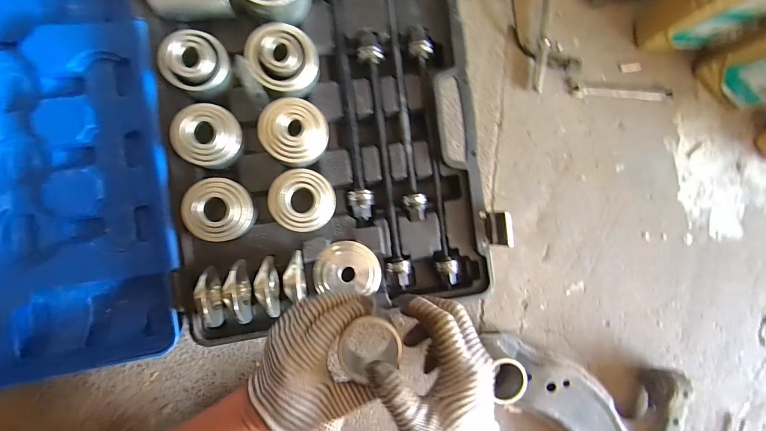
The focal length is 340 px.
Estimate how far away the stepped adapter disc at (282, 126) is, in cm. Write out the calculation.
Edge pixels: (257, 131), (329, 131)
Real span across the view ≈ 9.0 cm
Span in pixels = 329 - 257 = 72 px
Depth = focal length · real span / span in pixels = 340 · 9.0 / 72 = 42.5 cm
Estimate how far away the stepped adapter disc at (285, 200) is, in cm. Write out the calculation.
Edge pixels: (267, 200), (336, 200)
Real span across the view ≈ 8.8 cm
Span in pixels = 336 - 267 = 69 px
Depth = focal length · real span / span in pixels = 340 · 8.8 / 69 = 43.4 cm
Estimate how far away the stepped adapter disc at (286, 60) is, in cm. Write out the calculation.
Edge pixels: (243, 55), (319, 55)
Real span across the view ≈ 9.4 cm
Span in pixels = 319 - 243 = 76 px
Depth = focal length · real span / span in pixels = 340 · 9.4 / 76 = 42.1 cm
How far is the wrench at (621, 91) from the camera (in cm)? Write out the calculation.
Edge pixels: (570, 90), (672, 94)
Real span across the view ≈ 16.8 cm
Span in pixels = √((672 - 570)² + (94 - 90)²) = 102 px
Depth = focal length · real span / span in pixels = 340 · 16.8 / 102 = 56.0 cm
